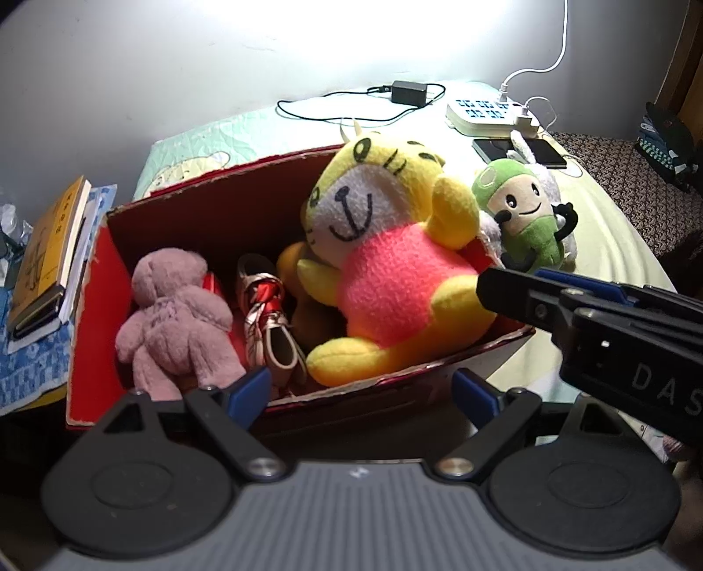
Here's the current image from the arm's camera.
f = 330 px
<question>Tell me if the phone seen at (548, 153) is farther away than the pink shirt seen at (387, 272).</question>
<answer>Yes.</answer>
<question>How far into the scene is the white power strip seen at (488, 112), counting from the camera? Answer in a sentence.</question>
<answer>From where the picture was taken, the white power strip seen at (488, 112) is about 48.2 centimetres away.</answer>
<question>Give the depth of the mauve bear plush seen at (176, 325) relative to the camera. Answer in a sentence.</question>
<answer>Seen from the camera, the mauve bear plush seen at (176, 325) lies at a depth of 20.9 centimetres.</answer>
